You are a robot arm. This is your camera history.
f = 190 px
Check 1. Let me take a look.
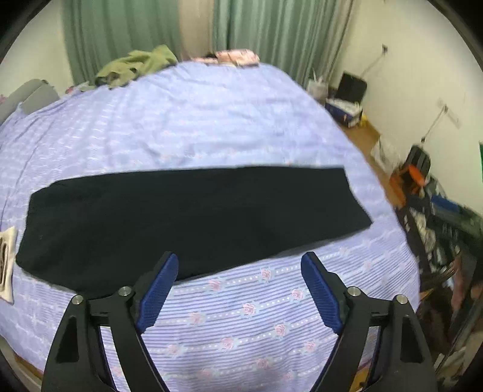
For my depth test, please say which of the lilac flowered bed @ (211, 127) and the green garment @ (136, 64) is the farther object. The green garment
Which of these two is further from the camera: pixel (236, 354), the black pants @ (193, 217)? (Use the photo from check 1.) The black pants @ (193, 217)
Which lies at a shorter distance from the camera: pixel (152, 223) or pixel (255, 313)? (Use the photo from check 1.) Pixel (255, 313)
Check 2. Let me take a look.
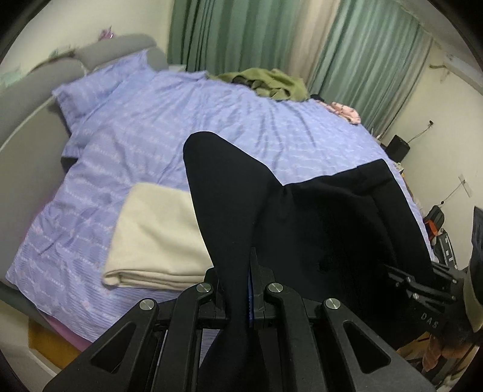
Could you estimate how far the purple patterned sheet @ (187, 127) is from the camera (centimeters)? 63.0 cm
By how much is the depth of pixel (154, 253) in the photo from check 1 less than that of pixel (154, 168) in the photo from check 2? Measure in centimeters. 21.0 cm
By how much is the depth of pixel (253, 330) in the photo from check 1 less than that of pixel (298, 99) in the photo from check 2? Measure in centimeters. 90.2 cm
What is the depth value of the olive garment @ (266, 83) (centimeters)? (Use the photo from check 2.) 107.3 cm
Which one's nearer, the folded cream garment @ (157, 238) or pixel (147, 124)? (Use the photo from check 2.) The folded cream garment @ (157, 238)
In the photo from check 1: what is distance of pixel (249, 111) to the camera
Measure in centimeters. 56.7 cm
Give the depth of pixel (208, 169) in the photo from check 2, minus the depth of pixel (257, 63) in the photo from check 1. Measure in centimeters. -83.9 cm
